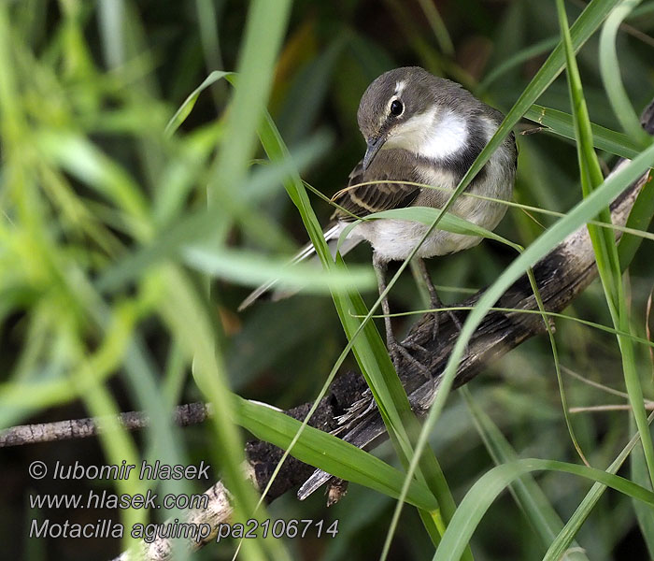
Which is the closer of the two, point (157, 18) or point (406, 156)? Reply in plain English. It looks like point (406, 156) is nearer.
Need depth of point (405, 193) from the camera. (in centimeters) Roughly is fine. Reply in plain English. I'd say 44 centimetres.
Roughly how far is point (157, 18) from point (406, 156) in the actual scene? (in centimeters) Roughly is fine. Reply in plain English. Close to 15 centimetres.
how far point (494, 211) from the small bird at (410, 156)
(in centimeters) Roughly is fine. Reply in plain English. Straight line: 4 centimetres.
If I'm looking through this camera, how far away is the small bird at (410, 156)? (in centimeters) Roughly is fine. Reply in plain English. I'd estimate 44 centimetres.
